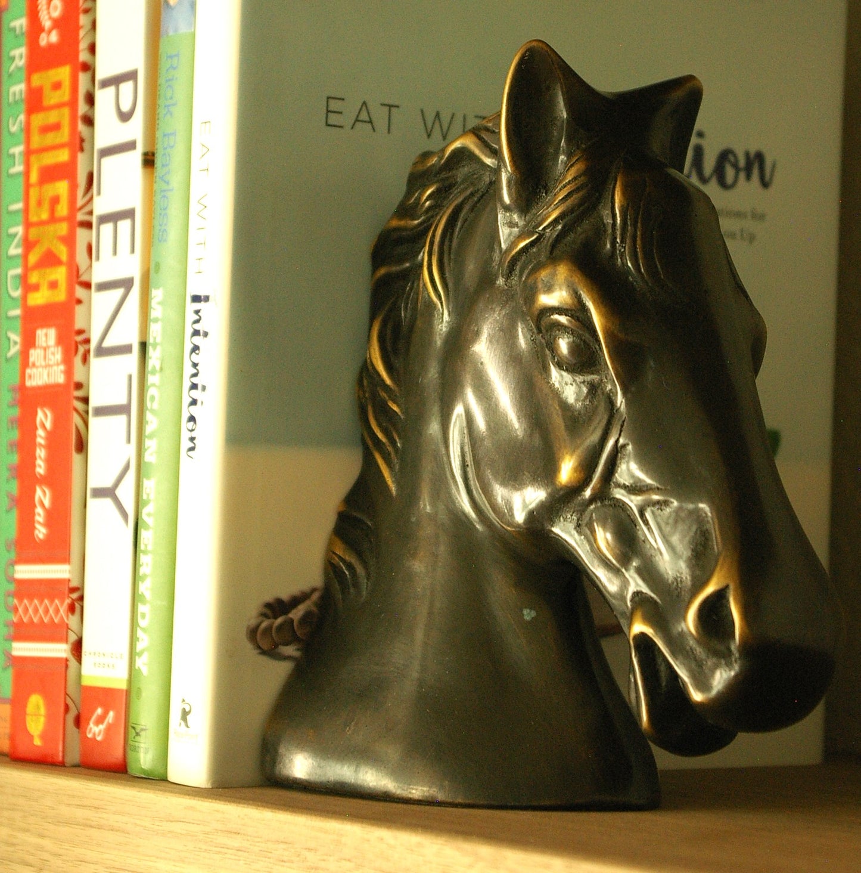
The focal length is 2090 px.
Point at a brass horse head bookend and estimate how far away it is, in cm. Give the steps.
Position in the image: (554, 477)
Edge pixels: (517, 801), (596, 94)
Apparent size = √((596 - 517)² + (801 - 94)²) = 711 px
True size ≈ 19.8 cm
Distance = focal length · true size / apparent size = 2090 · 19.8 / 711 = 58.2 cm
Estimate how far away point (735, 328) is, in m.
0.57
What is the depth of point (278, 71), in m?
0.64
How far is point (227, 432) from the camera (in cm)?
63.1
